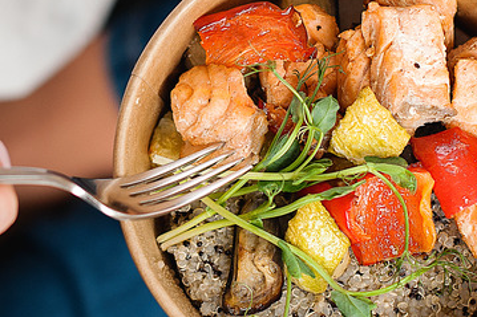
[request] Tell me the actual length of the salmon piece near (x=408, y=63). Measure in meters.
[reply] 0.039
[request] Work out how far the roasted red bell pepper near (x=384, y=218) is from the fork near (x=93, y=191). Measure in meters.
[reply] 0.093
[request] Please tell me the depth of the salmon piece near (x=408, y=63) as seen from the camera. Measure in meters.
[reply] 0.276
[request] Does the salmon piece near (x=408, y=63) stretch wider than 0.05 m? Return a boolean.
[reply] false
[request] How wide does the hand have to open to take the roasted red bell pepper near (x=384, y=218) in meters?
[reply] 0.032
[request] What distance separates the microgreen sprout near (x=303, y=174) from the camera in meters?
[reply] 0.271
